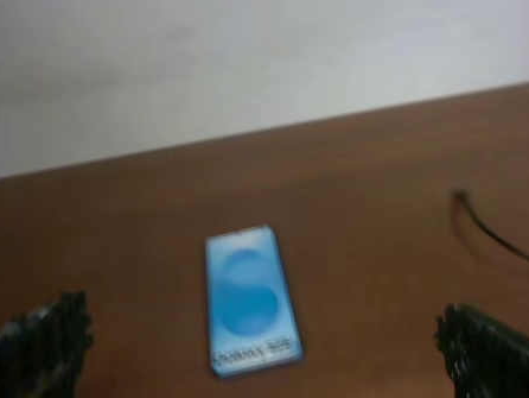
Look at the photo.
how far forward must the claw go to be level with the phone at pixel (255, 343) 0.161m
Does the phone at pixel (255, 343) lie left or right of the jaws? left
